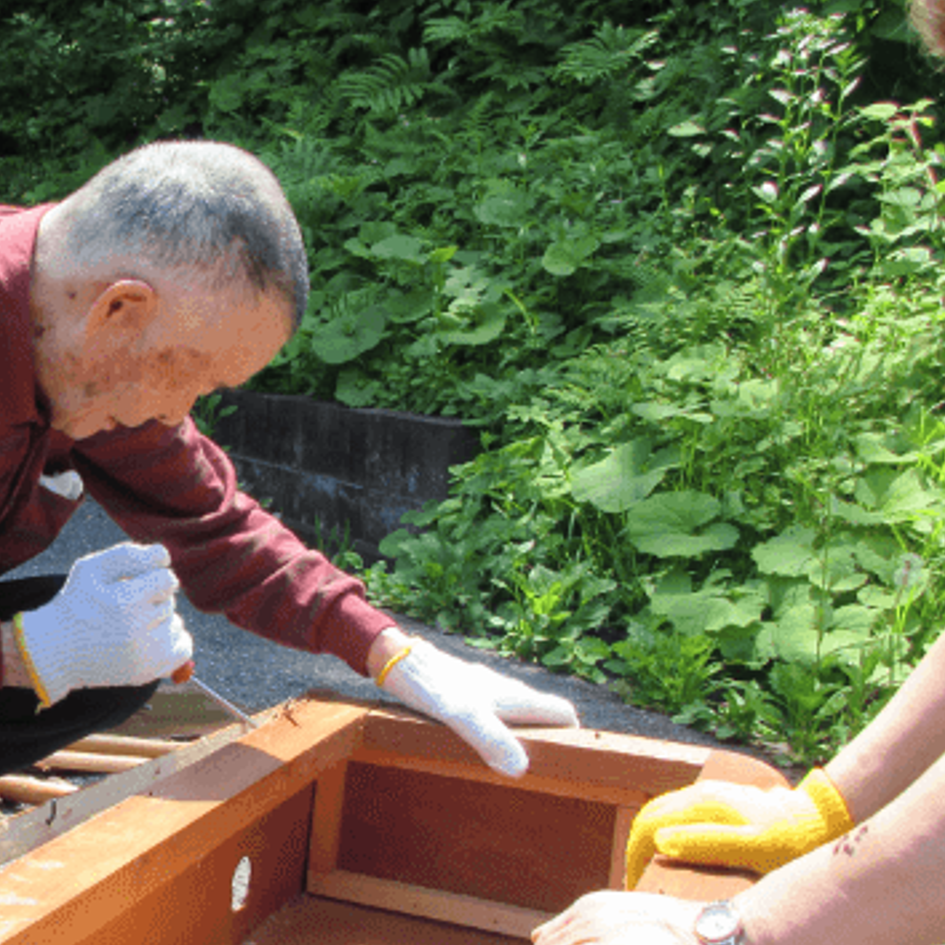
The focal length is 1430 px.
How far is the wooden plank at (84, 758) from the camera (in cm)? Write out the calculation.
Edge pixels: (41, 758), (142, 763)
Real size ≈ 16.6 cm
Apparent size = √((142 − 41)² + (763 − 758)²) = 101 px
Distance = focal length × real size ÷ apparent size = 1430 × 16.6 ÷ 101 = 235.0 cm
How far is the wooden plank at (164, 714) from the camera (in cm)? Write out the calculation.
Edge pixels: (122, 722), (231, 722)
Real size ≈ 19.1 cm
Apparent size = 231 − 122 = 109 px
Distance = focal length × real size ÷ apparent size = 1430 × 19.1 ÷ 109 = 250.6 cm
